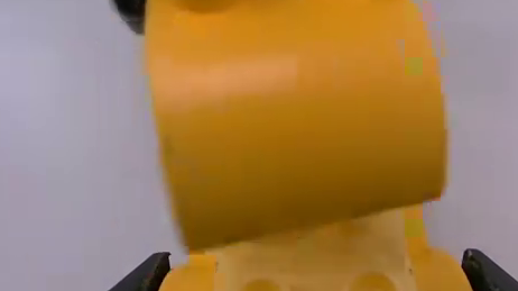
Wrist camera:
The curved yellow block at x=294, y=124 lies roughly 5.5 centimetres from the fingertips.
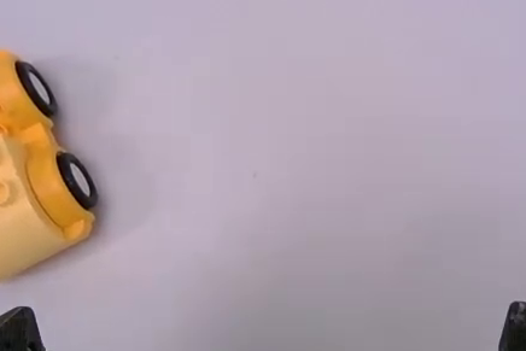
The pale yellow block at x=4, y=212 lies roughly 13.1 centimetres from the fingertips.
